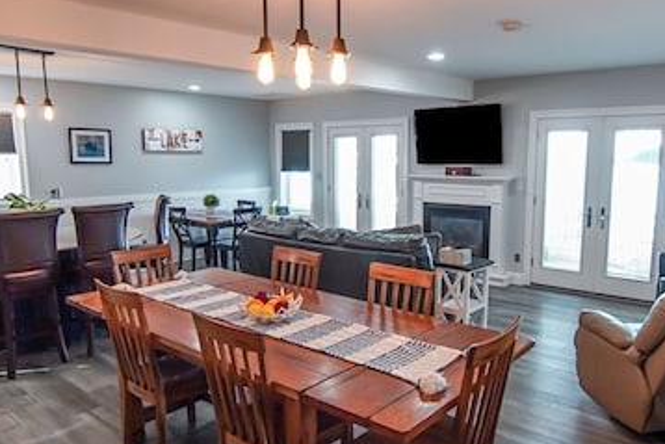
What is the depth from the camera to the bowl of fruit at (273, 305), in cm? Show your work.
Opposite edges: (242, 308), (303, 302)
Physical span parallel to the image plane ≈ 30.6 cm
Span in the image = √((303 − 242)² + (308 − 302)²) = 61 px
Focal length ≈ 530 px
Distance = focal length × physical span ÷ span in the image = 530 × 30.6 ÷ 61 = 265.9 cm
